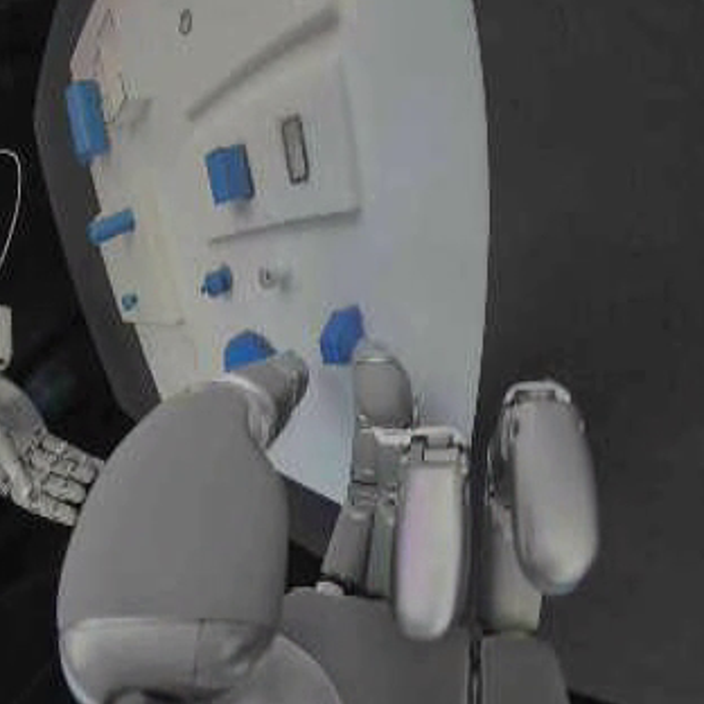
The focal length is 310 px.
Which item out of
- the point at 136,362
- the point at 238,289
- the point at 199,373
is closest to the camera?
the point at 238,289

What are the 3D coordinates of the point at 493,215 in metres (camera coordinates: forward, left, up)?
(0.106, -0.052, 0.041)

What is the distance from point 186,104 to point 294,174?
0.090 metres

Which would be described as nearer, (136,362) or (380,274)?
(380,274)

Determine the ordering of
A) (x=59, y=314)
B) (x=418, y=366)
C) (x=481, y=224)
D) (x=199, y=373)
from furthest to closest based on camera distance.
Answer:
(x=59, y=314), (x=199, y=373), (x=418, y=366), (x=481, y=224)

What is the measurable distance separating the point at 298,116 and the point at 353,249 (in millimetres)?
54

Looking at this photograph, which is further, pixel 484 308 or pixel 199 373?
pixel 199 373

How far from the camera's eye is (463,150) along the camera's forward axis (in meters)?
0.102

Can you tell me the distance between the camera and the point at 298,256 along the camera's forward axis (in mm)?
157

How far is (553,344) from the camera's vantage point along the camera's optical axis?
0.109 m

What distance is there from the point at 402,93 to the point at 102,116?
27.9cm

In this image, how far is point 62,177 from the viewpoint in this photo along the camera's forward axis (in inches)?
12.62

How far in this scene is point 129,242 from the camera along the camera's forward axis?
0.765 ft

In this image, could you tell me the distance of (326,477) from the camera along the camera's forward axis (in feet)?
0.704

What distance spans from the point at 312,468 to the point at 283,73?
0.200 m

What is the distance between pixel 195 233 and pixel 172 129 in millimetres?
62

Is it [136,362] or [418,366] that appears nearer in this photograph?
[418,366]

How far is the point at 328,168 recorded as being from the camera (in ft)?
0.405

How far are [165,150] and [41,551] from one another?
1.097 m

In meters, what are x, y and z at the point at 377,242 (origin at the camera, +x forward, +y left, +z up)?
(0.133, -0.012, 0.038)

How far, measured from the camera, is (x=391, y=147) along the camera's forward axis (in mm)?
114

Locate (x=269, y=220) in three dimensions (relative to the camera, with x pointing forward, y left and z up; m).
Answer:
(0.150, 0.040, 0.055)

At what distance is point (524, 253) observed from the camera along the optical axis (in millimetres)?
105
